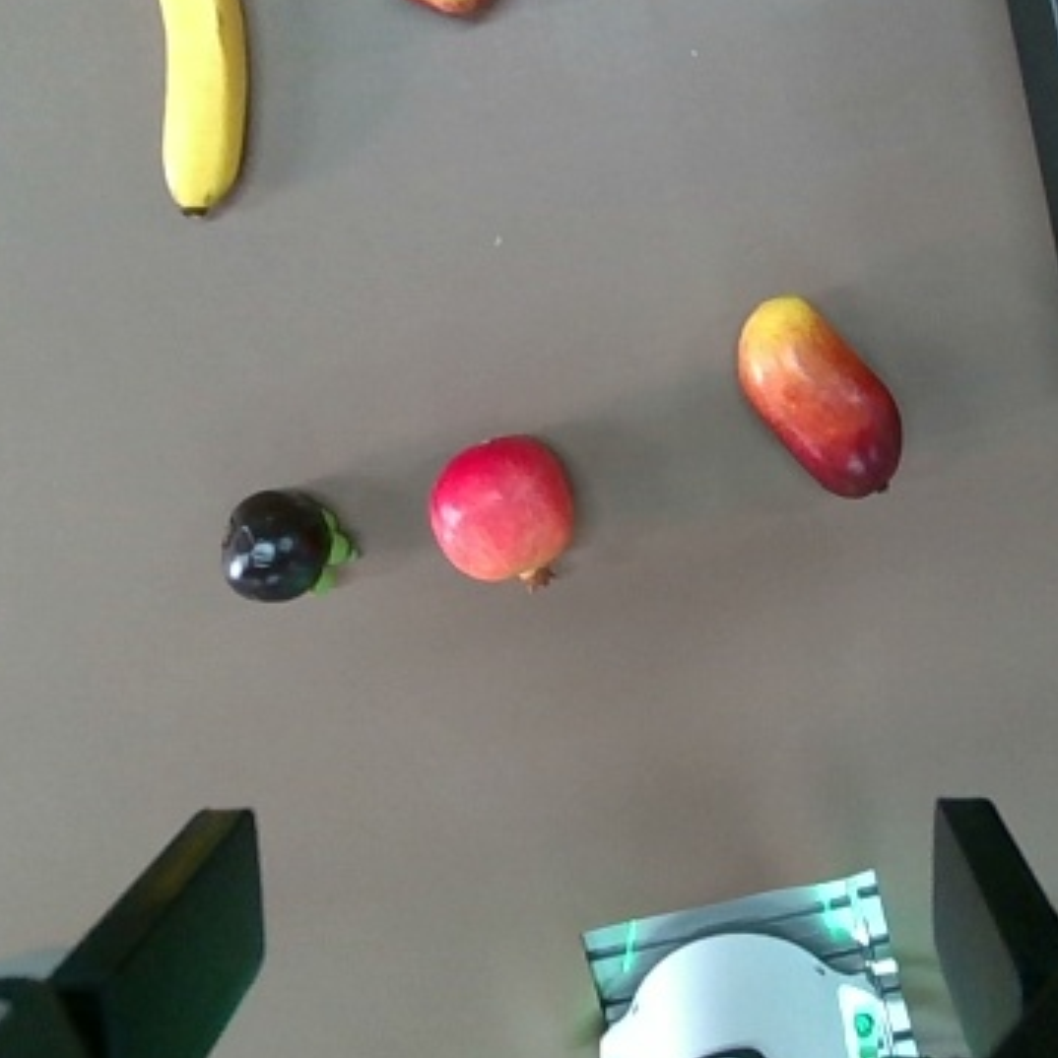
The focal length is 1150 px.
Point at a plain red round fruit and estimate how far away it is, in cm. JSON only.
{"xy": [500, 503], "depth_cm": 60.8}
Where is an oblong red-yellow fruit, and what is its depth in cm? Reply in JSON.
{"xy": [823, 400], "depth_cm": 61.0}
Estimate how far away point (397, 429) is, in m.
0.662
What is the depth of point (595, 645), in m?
0.698
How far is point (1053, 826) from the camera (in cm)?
73.4
